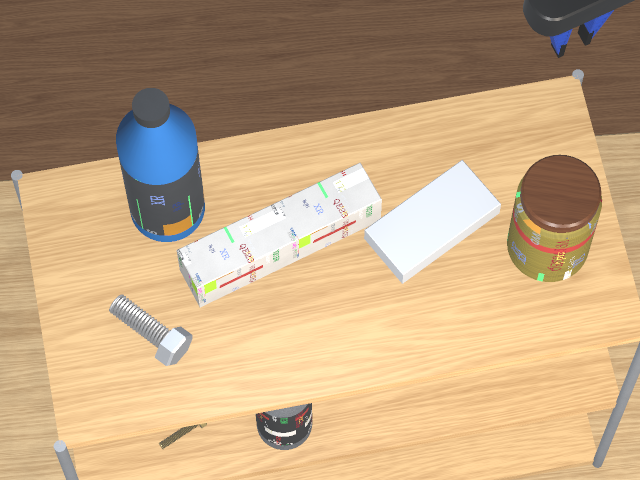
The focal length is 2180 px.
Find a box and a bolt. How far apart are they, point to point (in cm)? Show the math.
Box: at (279, 234), depth ≈ 188.9 cm
Bolt: at (153, 331), depth ≈ 188.2 cm
Offset in the image plane ≈ 13.7 cm
Depth offset = 188.9 − 188.2 = 0.7 cm
Straight-line distance = √(offset in the image plane² + depth offset²) = √(13.7² + 0.7²) = 13.7 cm
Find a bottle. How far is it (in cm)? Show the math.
Position in the image: (160, 167)
Edges: (121, 170), (198, 159)
Size in the image = √((198 − 121)² + (170 − 159)²) = 78 px
Actual size ≈ 6.5 cm
Depth = focal length × actual size ÷ size in the image = 2180 × 6.5 ÷ 78 = 181.7 cm
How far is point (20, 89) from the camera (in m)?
3.102
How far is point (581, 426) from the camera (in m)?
2.264
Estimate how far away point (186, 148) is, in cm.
180.4
